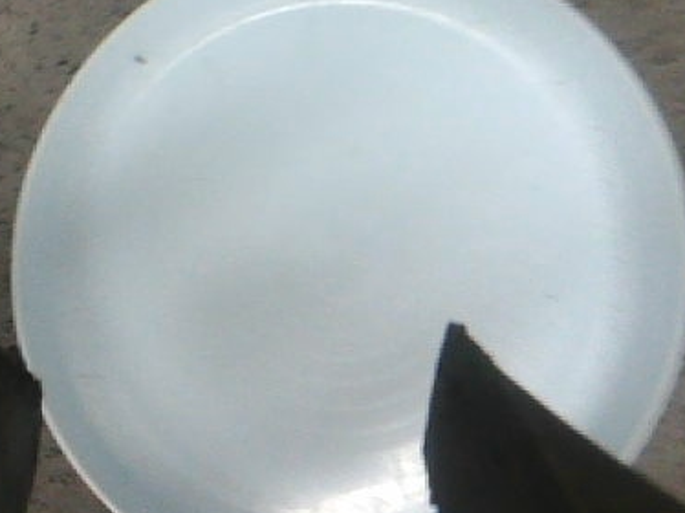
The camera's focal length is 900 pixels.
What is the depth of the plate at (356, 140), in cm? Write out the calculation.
Actual size ≈ 18.8 cm
Edge pixels: (69, 457), (625, 62)
Size in the image = √((625 - 69)² + (457 - 62)²) = 682 px
Distance = focal length × actual size / size in the image = 900 × 18.8 / 682 = 24.8 cm
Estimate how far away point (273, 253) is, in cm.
26.2
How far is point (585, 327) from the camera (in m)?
0.256
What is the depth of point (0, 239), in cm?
26.4
